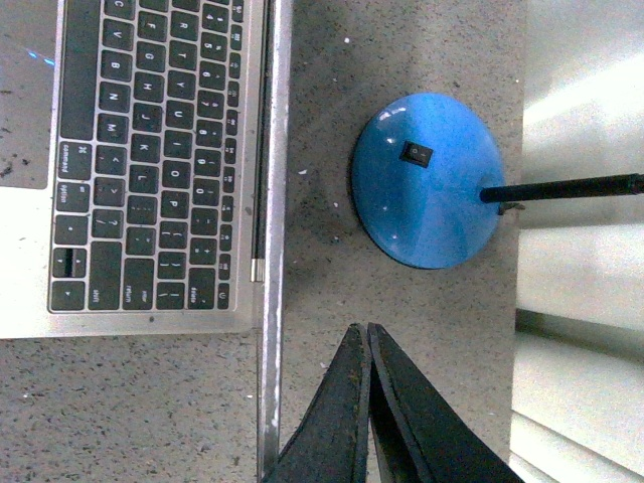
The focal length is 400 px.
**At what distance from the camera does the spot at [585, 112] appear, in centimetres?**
about 30.9 cm

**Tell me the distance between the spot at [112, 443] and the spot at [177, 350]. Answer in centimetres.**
about 6.6 cm

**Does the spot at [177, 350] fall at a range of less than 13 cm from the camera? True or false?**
false

